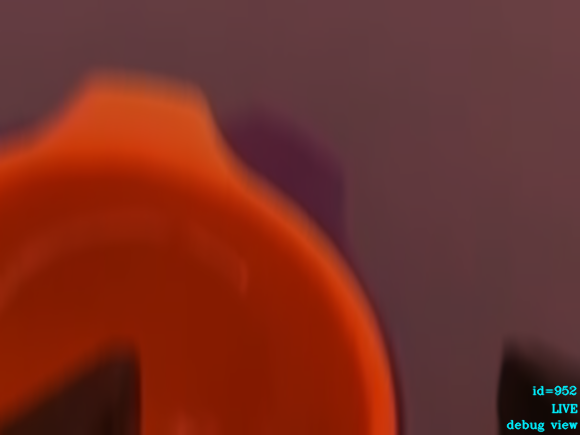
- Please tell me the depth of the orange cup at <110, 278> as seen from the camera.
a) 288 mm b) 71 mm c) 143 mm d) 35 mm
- c
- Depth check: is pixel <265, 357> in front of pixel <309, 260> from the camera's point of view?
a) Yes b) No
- b
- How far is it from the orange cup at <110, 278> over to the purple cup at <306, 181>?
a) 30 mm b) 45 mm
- b
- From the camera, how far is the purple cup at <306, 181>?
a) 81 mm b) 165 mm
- b
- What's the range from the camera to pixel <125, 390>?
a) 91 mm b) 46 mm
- a
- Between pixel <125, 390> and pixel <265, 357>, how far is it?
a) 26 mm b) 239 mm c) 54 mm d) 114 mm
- c
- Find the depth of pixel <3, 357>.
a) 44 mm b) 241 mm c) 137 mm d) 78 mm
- c
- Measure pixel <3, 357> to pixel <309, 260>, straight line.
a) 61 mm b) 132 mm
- a
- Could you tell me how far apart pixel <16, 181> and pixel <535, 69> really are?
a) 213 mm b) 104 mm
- b
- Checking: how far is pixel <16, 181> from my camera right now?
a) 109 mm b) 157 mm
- a
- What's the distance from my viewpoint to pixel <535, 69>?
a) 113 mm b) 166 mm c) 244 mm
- b
